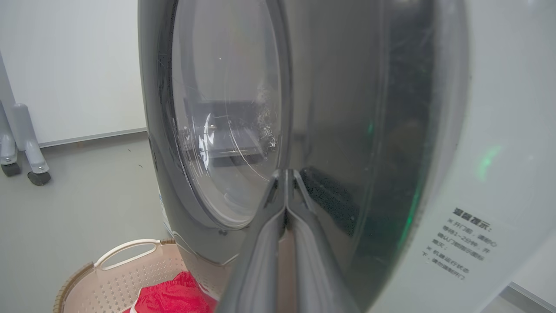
Q: What's the camera's distance to the surface at column 46, row 160? Tell me briefly.
A: Around 846 mm.
Q: From the camera, how far is the printed label at column 465, row 244? Tell me briefly.
A: Around 114 mm.
Q: Tell which is farther away: the surface at column 427, row 279 or the surface at column 103, row 81. Tell me briefly.
A: The surface at column 103, row 81 is the farther one.
Q: please estimate depth for the surface at column 121, row 204
Tell me briefly.
A: 708 mm or so.
Q: What distance is there between the printed label at column 465, row 244 and the surface at column 67, row 165? Tell me briefly.
A: Just about 1209 mm.
Q: Quick check: how far is the surface at column 427, row 279 from the surface at column 46, row 160? Tell me briefly.
A: They're about 1275 mm apart.
Q: Guess how far the surface at column 116, row 108 is from the lens. Tell me briefly.
A: 850 mm.
